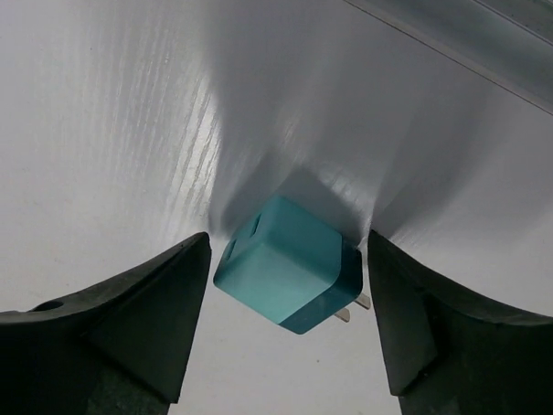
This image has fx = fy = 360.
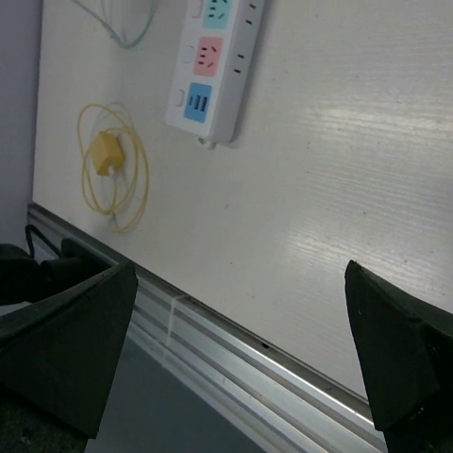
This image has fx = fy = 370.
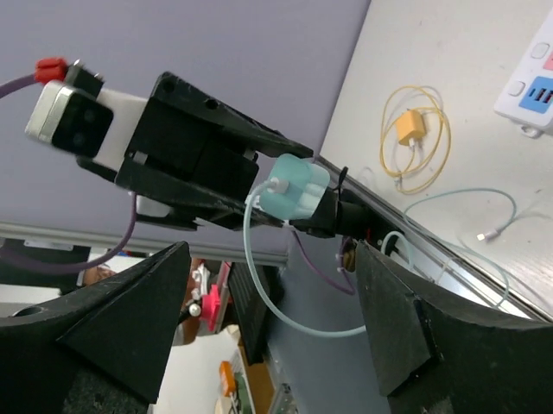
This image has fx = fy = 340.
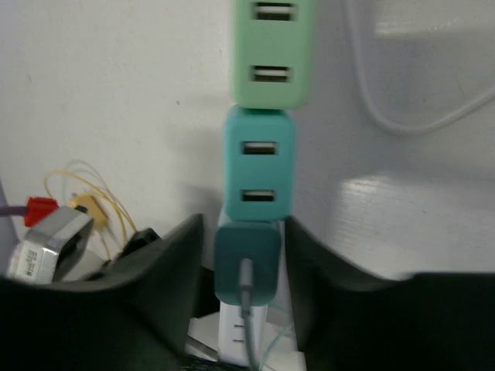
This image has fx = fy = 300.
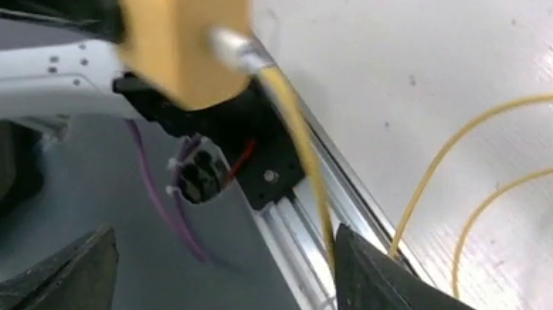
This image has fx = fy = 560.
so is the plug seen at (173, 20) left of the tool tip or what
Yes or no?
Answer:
yes
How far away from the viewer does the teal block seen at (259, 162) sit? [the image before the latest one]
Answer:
10.8cm
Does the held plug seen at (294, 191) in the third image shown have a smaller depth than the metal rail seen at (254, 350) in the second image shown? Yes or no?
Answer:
yes
